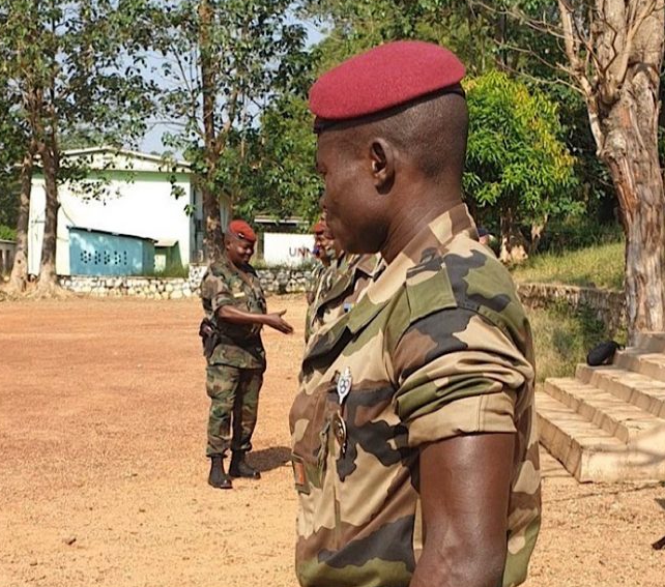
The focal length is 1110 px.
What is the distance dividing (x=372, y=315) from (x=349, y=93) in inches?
13.7

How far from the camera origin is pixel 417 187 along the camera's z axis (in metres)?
1.76

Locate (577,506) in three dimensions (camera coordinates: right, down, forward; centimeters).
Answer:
(148, 129, 671)

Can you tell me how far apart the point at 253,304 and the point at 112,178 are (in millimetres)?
40530

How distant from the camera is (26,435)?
978 centimetres

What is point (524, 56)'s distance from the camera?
30.8 meters

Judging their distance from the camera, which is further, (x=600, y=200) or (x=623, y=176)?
(x=600, y=200)

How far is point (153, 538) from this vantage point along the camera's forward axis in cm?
622

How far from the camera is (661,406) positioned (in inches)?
307

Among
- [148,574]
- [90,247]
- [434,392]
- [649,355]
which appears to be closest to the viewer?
[434,392]

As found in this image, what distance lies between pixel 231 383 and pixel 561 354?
6.80m

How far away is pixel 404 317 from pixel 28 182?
3604 cm

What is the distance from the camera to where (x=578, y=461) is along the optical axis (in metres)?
7.41

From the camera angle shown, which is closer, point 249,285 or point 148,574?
point 148,574

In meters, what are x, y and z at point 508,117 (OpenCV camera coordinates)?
(4.00, -4.01, 25.29)

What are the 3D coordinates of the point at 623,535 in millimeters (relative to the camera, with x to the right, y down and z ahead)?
(1610, 1343, 6136)

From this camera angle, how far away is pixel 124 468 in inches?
326

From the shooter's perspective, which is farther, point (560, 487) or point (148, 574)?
point (560, 487)

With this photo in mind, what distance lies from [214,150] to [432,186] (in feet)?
109

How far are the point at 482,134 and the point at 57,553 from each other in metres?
20.3

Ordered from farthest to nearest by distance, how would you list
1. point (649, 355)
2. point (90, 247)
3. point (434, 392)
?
point (90, 247) → point (649, 355) → point (434, 392)

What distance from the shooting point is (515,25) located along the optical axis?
29.8 m

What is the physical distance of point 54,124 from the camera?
1376 inches
